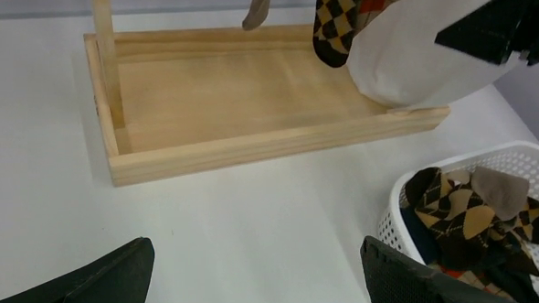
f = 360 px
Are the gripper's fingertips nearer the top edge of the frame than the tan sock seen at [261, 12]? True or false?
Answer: False.
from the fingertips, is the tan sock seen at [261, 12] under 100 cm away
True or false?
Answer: True.
